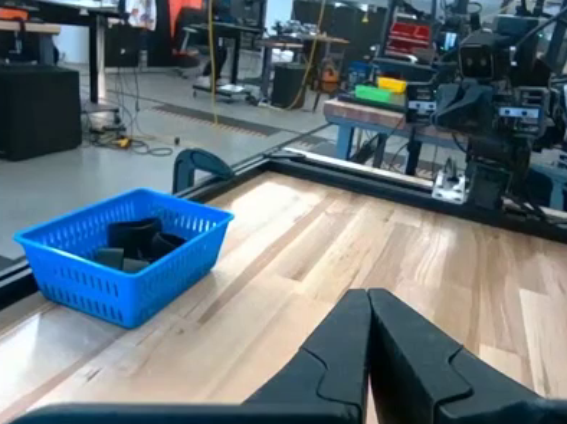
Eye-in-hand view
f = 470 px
<question>Can I get the width of the blue basket at (118, 296)?
A. 160 millimetres
B. 83 millimetres</question>
<answer>A. 160 millimetres</answer>
<question>How much distance separates the camera from the blue basket at (118, 296)?
A. 1145 millimetres
B. 337 millimetres
C. 621 millimetres</question>
<answer>B. 337 millimetres</answer>
